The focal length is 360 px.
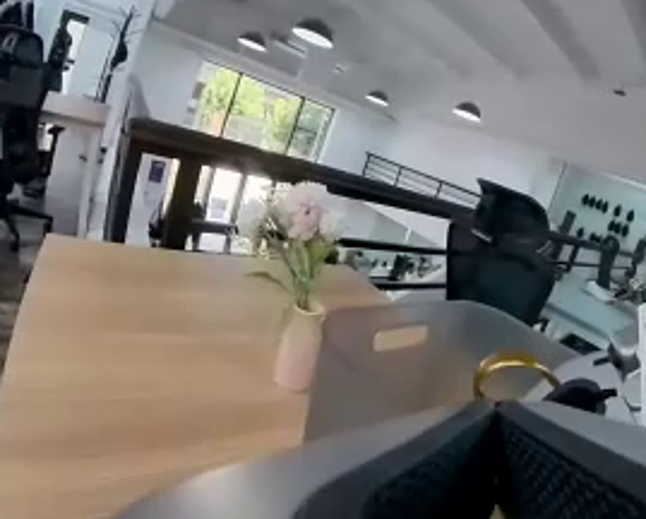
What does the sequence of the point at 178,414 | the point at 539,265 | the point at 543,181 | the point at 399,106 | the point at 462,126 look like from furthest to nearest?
the point at 399,106, the point at 462,126, the point at 543,181, the point at 539,265, the point at 178,414

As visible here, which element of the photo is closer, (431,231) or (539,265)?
(539,265)

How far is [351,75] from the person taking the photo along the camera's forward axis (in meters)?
7.052

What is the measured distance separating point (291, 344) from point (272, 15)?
290.37 inches

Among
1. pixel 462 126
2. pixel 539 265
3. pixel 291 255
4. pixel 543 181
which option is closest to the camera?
pixel 291 255

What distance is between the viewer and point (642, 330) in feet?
0.512

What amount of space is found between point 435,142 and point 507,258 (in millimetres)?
6086

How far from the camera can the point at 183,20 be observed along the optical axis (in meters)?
5.879

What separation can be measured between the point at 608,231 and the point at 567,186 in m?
1.056

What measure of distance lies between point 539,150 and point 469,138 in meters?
1.354

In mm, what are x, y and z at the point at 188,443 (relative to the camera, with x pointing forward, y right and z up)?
(422, -163, -205)

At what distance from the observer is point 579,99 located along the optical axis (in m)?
4.451

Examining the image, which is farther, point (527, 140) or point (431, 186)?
point (431, 186)

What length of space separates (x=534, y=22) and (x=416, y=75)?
310.6cm

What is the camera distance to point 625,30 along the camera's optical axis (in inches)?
109.23

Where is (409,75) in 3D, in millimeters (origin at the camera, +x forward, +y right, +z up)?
(6742, 1526, 3730)

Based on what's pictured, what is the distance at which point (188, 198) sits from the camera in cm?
102.8

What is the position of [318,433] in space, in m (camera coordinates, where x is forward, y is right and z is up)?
(0.293, -0.010, -0.139)

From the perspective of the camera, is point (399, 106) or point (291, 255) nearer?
point (291, 255)

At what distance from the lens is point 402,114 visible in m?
6.969

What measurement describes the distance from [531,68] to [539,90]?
420mm

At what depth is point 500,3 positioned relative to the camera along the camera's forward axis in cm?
377.6

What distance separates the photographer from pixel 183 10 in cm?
580.7
